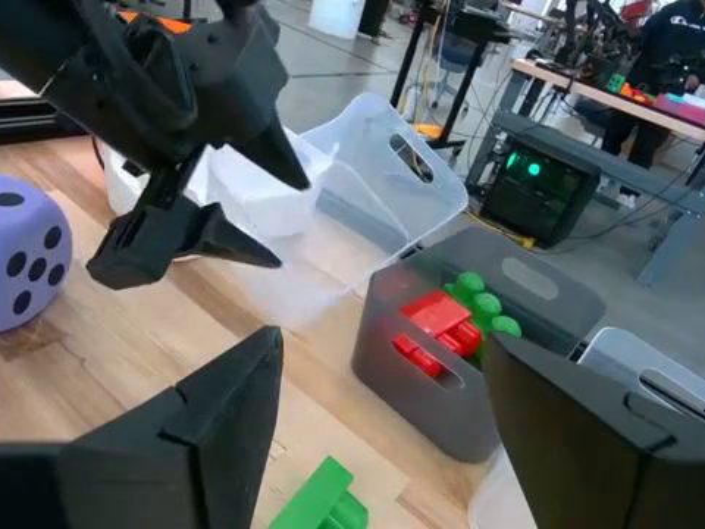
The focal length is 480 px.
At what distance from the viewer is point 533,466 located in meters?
0.085

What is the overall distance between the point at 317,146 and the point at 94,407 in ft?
1.026

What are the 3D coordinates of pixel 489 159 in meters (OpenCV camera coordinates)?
(0.879, -0.673, 3.089)

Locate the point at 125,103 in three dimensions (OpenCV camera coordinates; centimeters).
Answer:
(-10.7, -7.6, 22.1)

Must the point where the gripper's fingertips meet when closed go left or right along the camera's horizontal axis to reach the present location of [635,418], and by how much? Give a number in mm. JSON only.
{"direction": "right", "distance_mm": 31}

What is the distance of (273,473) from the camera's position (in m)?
0.286

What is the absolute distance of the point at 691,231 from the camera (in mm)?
2663

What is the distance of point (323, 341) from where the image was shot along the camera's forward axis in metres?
0.393

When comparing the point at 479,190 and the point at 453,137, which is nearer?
the point at 479,190

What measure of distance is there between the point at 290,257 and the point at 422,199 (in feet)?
0.462

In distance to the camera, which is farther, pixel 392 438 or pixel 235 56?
pixel 392 438

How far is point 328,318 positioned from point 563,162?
258.5 cm

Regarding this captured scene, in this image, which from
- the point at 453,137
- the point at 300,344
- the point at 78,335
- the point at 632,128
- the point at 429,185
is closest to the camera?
the point at 78,335

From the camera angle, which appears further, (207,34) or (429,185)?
(429,185)

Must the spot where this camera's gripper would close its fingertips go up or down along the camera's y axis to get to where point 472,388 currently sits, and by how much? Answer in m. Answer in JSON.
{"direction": "down", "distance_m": 0.058}

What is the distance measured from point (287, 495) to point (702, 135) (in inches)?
113.18

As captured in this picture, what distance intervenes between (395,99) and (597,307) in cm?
339.3

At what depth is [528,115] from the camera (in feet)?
10.260

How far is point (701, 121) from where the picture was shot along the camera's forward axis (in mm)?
2479

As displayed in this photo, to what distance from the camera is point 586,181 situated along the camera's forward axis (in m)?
2.614

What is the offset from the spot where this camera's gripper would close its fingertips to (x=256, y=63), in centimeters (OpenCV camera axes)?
(-5.1, -11.0, 10.7)

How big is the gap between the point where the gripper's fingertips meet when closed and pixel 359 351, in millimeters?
256

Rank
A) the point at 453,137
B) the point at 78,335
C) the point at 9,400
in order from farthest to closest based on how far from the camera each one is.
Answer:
1. the point at 453,137
2. the point at 78,335
3. the point at 9,400

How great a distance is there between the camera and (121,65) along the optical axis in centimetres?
21.2

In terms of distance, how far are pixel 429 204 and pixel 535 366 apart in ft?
1.231

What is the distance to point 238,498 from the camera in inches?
3.02

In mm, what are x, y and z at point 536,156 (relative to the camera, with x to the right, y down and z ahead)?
(1038, -609, 2720)
